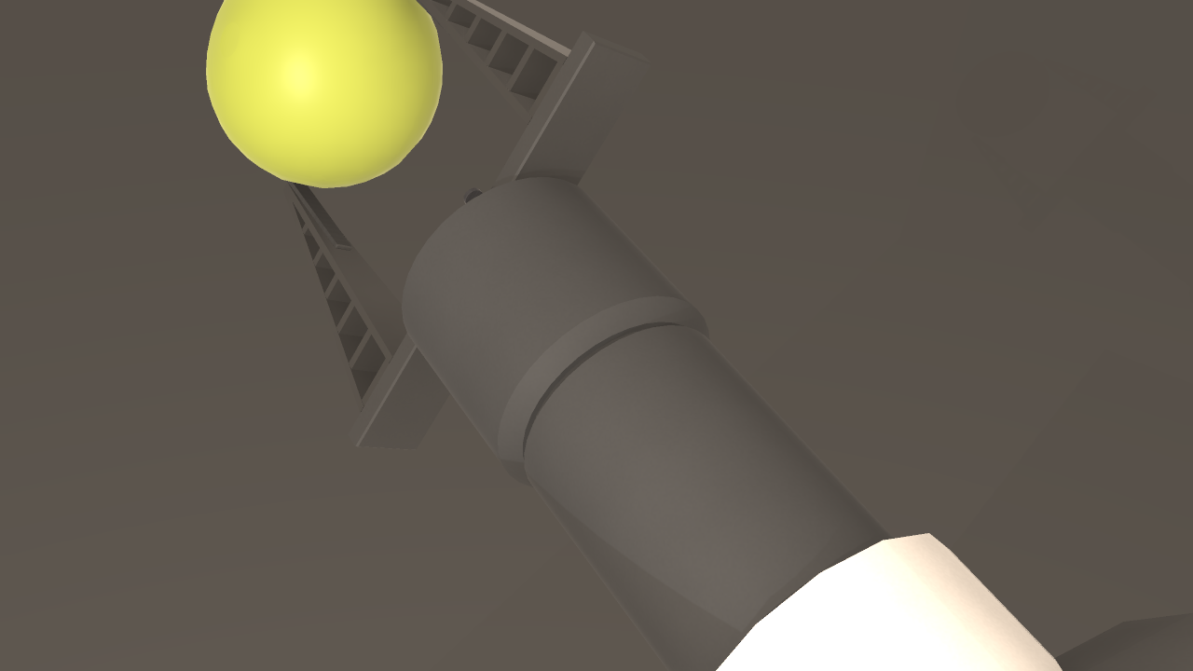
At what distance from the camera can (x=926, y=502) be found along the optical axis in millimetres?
1687

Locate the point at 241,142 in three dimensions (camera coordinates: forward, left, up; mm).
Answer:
(398, 105, 57)

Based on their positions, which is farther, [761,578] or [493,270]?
[493,270]

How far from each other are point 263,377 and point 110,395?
205 mm

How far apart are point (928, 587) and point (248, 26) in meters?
0.249

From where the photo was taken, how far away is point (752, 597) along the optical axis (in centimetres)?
25.8

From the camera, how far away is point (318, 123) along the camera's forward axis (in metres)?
0.384

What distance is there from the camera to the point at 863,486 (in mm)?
1709

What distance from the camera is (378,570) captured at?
1.591 m

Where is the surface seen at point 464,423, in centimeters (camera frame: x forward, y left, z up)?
(180.0, 17.6, -11.8)

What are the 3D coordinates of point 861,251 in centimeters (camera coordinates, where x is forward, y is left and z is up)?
(213.2, -42.0, 13.3)

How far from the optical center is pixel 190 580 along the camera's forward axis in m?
1.577

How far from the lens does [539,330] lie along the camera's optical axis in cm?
30.3

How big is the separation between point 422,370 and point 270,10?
0.111 meters

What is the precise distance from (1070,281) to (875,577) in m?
1.946

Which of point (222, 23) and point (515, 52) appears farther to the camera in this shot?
point (222, 23)

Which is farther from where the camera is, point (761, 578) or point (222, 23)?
point (222, 23)

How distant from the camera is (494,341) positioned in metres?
0.309

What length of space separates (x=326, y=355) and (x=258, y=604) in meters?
0.460

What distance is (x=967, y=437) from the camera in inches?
70.25

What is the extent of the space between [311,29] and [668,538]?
0.190 meters

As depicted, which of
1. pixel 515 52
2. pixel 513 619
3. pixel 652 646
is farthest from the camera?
pixel 513 619

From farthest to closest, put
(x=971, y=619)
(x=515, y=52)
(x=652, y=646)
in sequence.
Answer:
1. (x=515, y=52)
2. (x=652, y=646)
3. (x=971, y=619)
